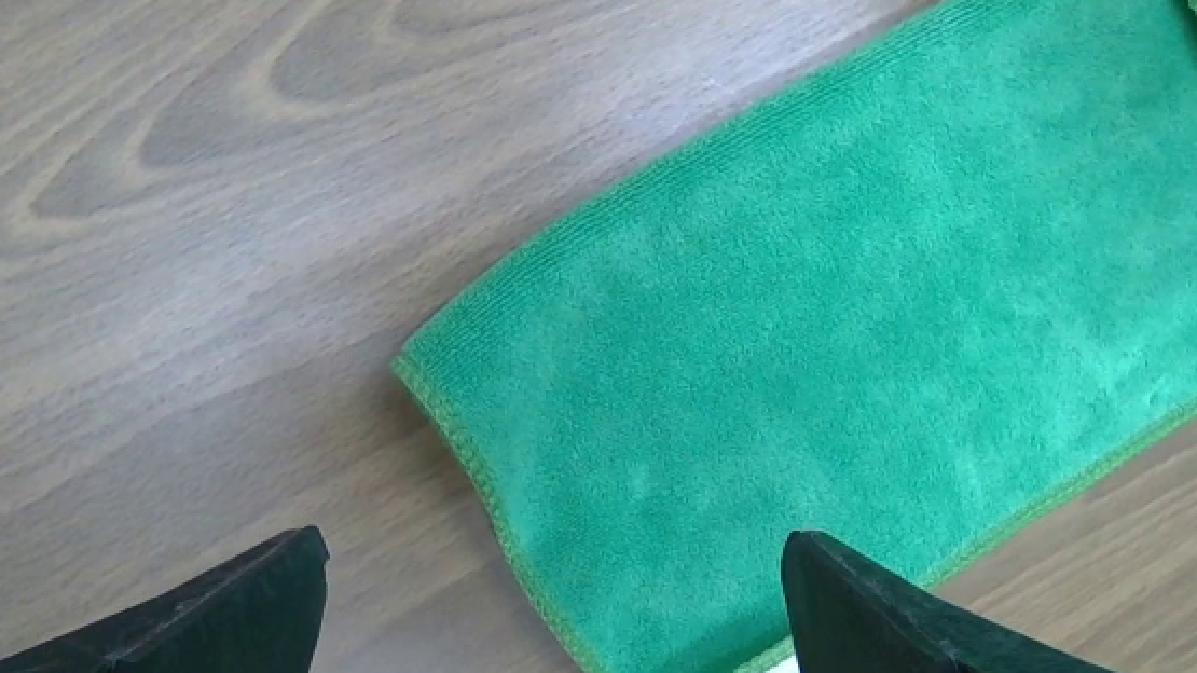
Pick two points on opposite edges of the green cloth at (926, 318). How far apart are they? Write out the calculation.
True size ≈ 14.9 cm
Endpoints: (792, 86), (1039, 512)
Apparent size = √((1039 − 792)² + (512 − 86)²) = 492 px
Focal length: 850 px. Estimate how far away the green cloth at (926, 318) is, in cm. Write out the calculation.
Distance from the camera = focal length × true size / apparent size = 850 × 14.9 / 492 = 25.7 cm
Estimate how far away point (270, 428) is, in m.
0.22
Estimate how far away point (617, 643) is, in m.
0.24
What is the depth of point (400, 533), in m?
0.23
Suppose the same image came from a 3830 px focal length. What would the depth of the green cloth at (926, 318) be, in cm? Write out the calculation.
Distance from the camera = focal length × true size / apparent size = 3830 × 14.9 / 492 = 116.0 cm
